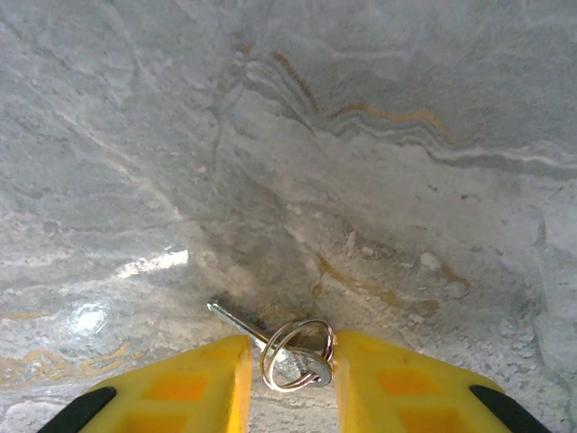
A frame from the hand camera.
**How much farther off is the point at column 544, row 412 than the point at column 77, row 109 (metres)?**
0.032

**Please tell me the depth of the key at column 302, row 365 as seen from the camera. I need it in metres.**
0.098

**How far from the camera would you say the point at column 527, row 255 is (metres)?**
0.086

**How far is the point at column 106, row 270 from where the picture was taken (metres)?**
0.090

